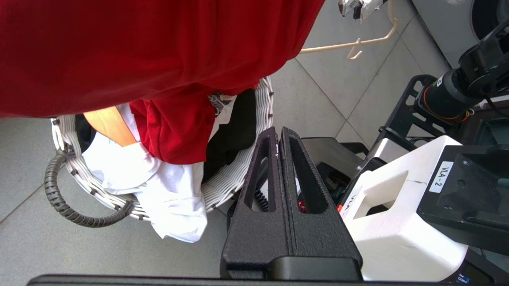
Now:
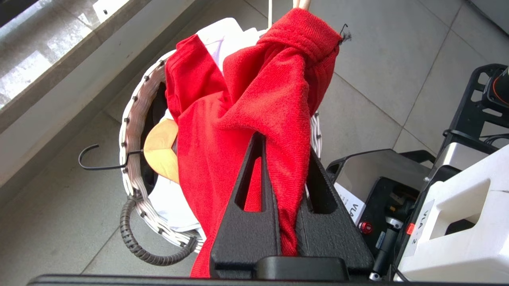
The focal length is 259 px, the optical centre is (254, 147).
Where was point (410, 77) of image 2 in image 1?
[360, 75]
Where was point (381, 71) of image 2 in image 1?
[336, 63]
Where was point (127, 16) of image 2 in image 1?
out of view
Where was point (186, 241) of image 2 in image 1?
[121, 205]
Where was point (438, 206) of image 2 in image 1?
[364, 192]
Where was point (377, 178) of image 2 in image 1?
[317, 163]
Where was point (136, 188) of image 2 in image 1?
[68, 143]
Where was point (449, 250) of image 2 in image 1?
[367, 228]
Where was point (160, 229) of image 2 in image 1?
[93, 190]
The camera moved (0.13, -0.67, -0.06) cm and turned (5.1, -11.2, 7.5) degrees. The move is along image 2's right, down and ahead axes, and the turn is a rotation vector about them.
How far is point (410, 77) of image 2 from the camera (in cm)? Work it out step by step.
In image 1: (360, 75)
Lens distortion: small
With the camera's turn undone = (360, 75) rotated by (-5.1, 11.2, -7.5) degrees = (411, 76)
Shift in x = 411 - 410 = 1 px, too small to triangulate
Estimated depth: about 106.9 cm
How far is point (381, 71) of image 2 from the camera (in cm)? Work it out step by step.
In image 1: (336, 63)
Lens distortion: small
With the camera's turn undone = (336, 63) rotated by (-5.1, 11.2, -7.5) degrees = (382, 68)
Shift in y = 68 - 71 = -3 px, too small to triangulate
Estimated depth: about 103.2 cm
